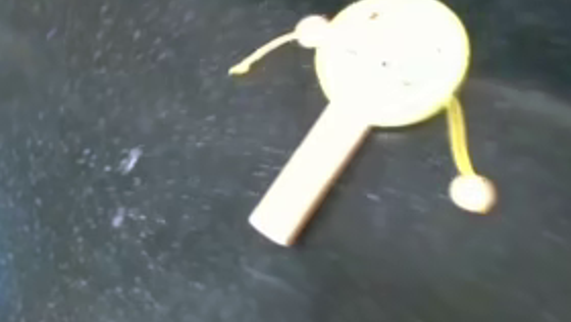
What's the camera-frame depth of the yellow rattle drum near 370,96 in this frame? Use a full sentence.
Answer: From the lens, the yellow rattle drum near 370,96 is about 9.2 in away.
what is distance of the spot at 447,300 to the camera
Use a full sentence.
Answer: The photo places the spot at 447,300 at a depth of 8.5 in.
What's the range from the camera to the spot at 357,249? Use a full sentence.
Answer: In this image, the depth of the spot at 357,249 is roughly 9.0 in.
